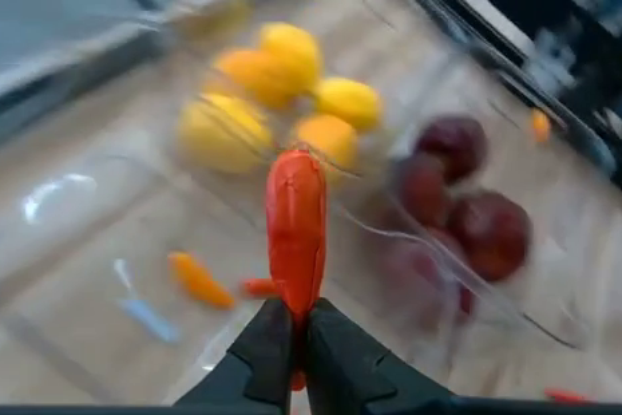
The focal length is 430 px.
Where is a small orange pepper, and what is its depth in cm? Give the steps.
Pixel: (206, 289)
Endpoints: (172, 253), (221, 306)
Size in pixels = √((221 - 172)² + (306 - 253)²) = 72 px
Physical size ≈ 5.0 cm
Distance = focal length × physical size / size in pixels = 430 × 5.0 / 72 = 29.9 cm
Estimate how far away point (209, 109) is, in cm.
30.8
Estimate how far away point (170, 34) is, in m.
0.39
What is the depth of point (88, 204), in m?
0.29
